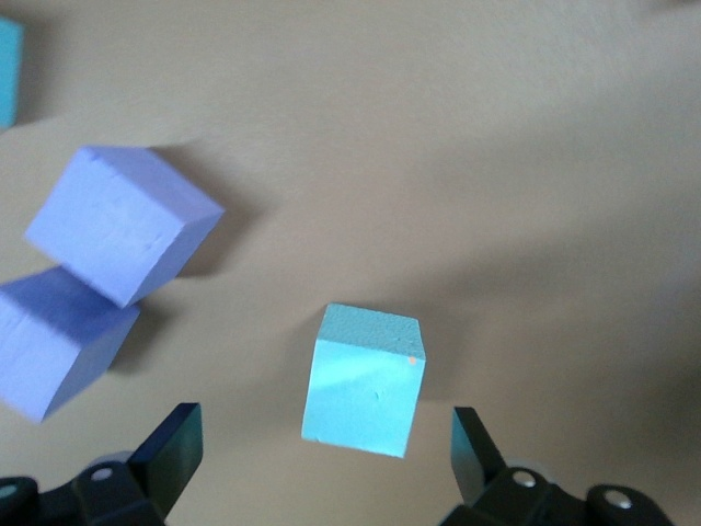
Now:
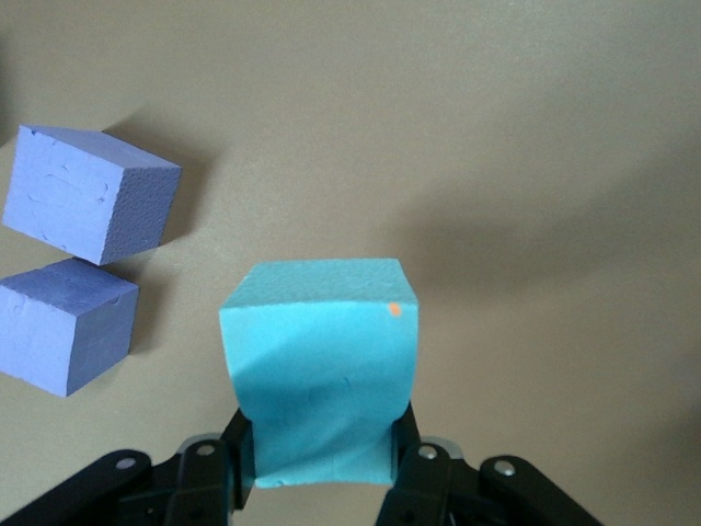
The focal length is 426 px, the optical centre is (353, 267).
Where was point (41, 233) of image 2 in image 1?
[67, 259]
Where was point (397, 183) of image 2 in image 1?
[432, 289]
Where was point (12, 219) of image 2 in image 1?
[37, 236]
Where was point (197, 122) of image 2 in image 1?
[255, 172]
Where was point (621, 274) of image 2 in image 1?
[595, 416]
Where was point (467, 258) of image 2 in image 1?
[473, 369]
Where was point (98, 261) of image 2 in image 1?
[125, 302]
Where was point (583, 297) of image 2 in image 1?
[559, 426]
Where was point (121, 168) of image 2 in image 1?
[181, 222]
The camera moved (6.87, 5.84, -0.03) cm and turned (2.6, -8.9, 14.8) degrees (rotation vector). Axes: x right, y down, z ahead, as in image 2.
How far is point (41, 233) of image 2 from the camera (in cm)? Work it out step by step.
In image 1: (67, 259)
Lens distortion: small
With the camera's turn undone = (67, 259) rotated by (-2.6, 8.9, -14.8) degrees = (162, 337)
Disparity in x = 162 - 41 = 121 px
Pixels from centre = 162 - 353 = -191 px
Depth = (focal length * move right - pixels from centre * move ahead) / disparity = (426 * 6.87 - (-191) * (-0.03)) / 121 = (2926.62 - 5.73) / 121 = 2920.89 / 121 = 24.1 cm
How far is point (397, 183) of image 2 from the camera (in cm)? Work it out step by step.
In image 1: (432, 289)
Lens distortion: small
With the camera's turn undone = (432, 289) rotated by (-2.6, 8.9, -14.8) degrees = (508, 279)
Disparity in x = 508 - 397 = 111 px
Pixels from centre = 508 - 353 = 155 px
Depth = (focal length * move right - pixels from centre * move ahead) / disparity = (426 * 6.87 - 155 * (-0.03)) / 111 = (2926.62 - (-4.65)) / 111 = 2931.27 / 111 = 26.4 cm
